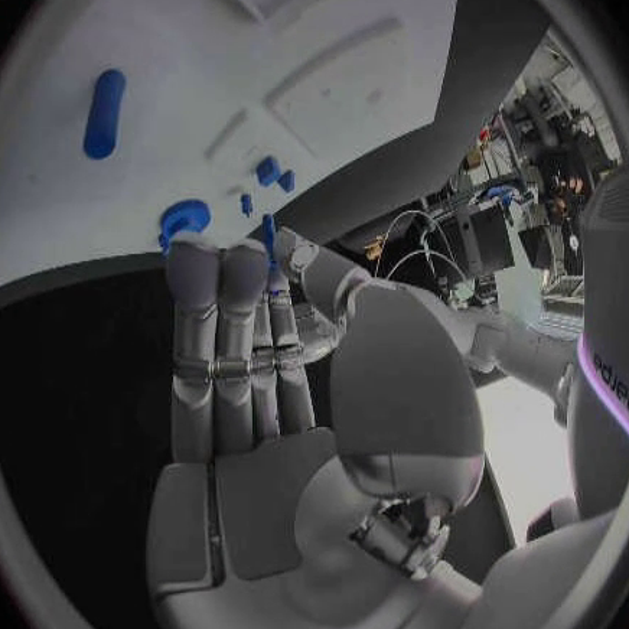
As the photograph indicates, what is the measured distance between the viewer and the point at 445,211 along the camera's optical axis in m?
0.934

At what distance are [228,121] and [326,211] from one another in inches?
12.63

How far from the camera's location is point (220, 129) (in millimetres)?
116

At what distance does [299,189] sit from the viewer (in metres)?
0.270

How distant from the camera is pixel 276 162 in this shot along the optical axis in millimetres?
173

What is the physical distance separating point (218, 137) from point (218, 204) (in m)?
0.097

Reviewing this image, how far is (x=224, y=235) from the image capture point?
0.978ft

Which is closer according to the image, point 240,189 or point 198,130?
point 198,130

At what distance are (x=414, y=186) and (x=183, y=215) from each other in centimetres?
51.4

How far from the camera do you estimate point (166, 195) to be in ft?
0.477

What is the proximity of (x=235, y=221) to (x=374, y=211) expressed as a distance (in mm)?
418

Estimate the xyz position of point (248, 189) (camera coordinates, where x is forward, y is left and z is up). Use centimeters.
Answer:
(21.4, 8.1, 12.5)

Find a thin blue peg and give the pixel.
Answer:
(267, 235)

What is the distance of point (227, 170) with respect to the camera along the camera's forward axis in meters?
0.165

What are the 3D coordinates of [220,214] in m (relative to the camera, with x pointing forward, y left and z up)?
(0.233, 0.129, 0.110)

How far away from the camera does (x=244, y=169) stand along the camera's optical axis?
0.576 feet

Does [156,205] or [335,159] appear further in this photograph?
[335,159]

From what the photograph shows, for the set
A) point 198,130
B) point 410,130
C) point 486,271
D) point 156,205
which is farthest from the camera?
point 486,271
